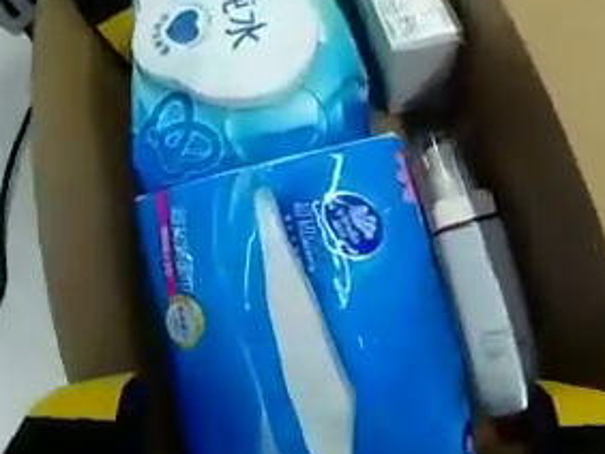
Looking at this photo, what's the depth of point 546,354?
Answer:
About 145 mm from the camera.
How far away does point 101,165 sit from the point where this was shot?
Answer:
164 mm, roughly.
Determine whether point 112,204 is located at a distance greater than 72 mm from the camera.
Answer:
Yes.
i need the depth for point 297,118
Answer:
It's about 151 mm away.
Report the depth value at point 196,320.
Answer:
About 139 mm from the camera.
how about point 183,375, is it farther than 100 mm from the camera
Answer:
Yes.
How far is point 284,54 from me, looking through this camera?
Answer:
145 mm from the camera.
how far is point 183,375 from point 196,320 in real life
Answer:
I get 20 mm.
